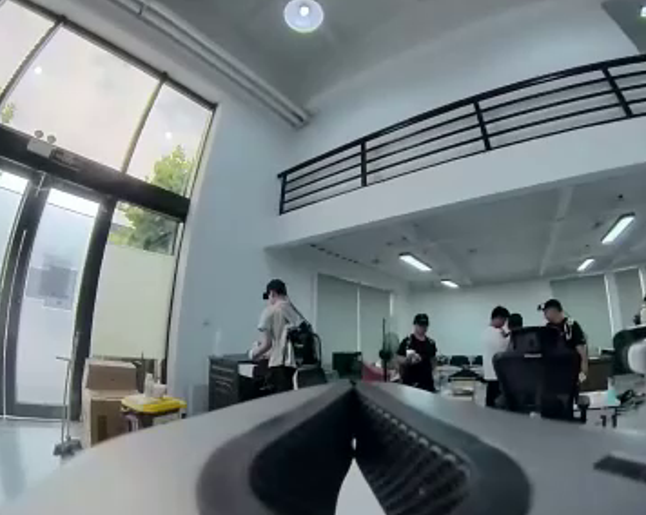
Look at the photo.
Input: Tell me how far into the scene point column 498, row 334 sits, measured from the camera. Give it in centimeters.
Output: Somewhere near 304.7 cm.
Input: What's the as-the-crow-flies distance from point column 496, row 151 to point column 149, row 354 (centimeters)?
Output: About 426.3 cm, straight-line.
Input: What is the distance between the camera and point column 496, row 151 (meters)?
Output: Somewhere near 2.238 m.
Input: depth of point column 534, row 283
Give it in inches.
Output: 211.1 in, roughly.
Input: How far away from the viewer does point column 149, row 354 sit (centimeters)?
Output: Approximately 280.7 cm.
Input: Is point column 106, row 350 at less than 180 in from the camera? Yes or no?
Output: Yes
